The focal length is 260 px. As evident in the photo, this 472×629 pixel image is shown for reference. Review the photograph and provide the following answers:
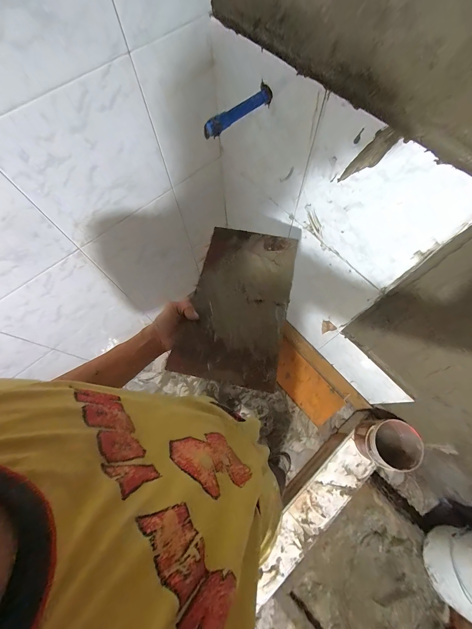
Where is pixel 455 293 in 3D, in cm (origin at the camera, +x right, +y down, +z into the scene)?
(42.6, -4.1, 50.7)

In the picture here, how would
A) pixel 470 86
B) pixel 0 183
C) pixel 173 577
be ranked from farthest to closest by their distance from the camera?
1. pixel 0 183
2. pixel 470 86
3. pixel 173 577

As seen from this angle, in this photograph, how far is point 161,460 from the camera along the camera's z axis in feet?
0.905

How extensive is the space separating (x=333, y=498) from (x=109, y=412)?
44.93 inches

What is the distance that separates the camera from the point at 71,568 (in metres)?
0.145

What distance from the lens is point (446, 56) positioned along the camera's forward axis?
313 millimetres

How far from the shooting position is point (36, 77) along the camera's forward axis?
15.94 inches

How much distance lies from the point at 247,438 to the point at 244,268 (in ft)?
1.126

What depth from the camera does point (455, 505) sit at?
3.488 ft

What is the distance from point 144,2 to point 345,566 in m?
1.756

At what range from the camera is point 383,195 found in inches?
18.22

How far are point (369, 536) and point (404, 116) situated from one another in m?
1.392

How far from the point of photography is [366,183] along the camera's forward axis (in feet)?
1.553

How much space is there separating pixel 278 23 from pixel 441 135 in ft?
1.102

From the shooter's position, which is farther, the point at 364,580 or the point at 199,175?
the point at 364,580

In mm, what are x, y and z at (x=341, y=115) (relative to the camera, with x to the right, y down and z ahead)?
(175, -329, 433)

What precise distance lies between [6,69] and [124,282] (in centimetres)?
59.0

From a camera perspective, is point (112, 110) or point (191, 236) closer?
point (112, 110)

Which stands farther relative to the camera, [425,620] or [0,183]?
[425,620]

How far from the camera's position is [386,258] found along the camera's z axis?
549 millimetres

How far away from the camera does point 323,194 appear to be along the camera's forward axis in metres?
0.567

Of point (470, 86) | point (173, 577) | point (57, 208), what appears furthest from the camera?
point (57, 208)

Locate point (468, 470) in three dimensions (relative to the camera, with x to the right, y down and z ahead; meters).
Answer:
(0.794, 0.535, 0.894)
